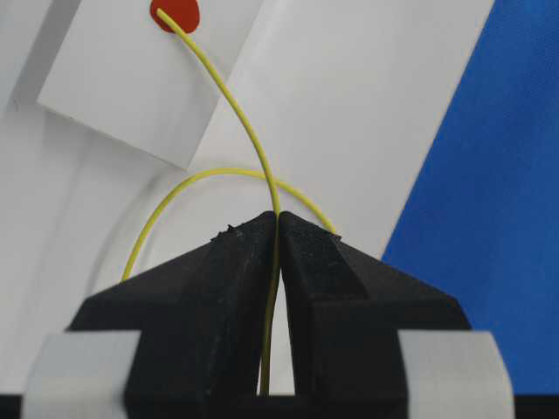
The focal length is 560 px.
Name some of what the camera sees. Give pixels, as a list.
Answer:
- thin yellow solder (229, 97)

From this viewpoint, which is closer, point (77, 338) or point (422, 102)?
point (77, 338)

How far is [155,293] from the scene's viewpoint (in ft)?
0.265

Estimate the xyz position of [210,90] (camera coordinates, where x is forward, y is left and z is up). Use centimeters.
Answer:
(19.7, 2.1, 4.1)

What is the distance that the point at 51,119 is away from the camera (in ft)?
0.676

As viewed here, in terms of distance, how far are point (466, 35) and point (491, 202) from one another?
75 millimetres

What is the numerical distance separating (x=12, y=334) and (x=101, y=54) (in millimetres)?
110

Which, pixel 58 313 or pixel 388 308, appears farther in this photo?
pixel 58 313

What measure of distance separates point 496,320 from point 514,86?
0.107m

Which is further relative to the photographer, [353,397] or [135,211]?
[135,211]

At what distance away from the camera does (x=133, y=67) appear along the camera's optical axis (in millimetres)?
191

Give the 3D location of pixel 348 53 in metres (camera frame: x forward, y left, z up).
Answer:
(0.228, -0.032, 0.062)

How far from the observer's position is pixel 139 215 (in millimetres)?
215

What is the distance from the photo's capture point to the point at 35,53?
0.665 feet

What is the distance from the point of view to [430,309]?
0.244ft

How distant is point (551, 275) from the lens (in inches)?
10.16

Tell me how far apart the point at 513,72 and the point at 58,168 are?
0.642 feet

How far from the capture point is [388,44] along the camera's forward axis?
231 mm
